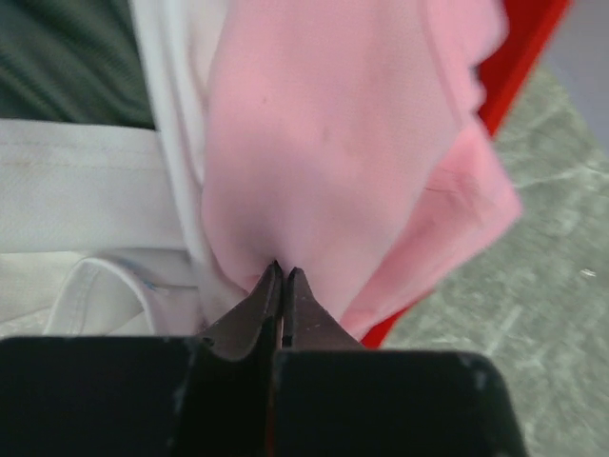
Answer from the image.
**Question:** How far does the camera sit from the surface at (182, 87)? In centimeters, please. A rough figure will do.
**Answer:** 15 centimeters

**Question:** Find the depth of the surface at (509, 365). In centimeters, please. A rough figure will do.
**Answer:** 38 centimeters

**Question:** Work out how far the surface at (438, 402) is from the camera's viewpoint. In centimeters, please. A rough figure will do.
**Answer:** 3 centimeters

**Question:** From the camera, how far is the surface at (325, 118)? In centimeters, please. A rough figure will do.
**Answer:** 16 centimeters

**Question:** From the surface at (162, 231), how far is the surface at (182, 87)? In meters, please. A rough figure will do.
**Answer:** 0.06 meters

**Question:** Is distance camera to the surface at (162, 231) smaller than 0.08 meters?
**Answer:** No

